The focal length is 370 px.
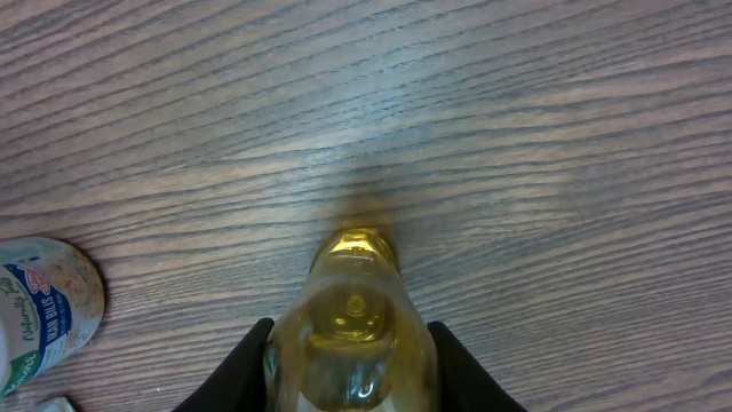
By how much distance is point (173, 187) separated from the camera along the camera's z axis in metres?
0.195

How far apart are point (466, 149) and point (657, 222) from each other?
0.342 ft

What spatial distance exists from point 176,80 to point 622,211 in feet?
0.781

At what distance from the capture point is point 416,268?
0.193 metres

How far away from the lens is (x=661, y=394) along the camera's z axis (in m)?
0.195

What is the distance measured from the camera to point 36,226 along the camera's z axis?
20.0cm

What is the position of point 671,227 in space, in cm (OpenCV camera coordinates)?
(15.7, 1.2, 18.7)

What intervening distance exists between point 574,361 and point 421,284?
0.091 m

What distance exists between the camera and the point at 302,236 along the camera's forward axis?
19.4cm

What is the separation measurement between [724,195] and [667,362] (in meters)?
0.091

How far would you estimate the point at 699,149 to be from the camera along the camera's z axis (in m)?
0.183

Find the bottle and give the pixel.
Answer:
[351, 332]

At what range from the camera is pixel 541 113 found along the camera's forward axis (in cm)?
18.4

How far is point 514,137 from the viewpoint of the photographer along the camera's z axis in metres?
0.186

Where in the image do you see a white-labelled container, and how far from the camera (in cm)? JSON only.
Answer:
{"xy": [41, 309], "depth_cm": 16.0}

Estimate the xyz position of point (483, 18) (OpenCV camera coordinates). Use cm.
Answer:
(5.9, -9.1, 18.1)
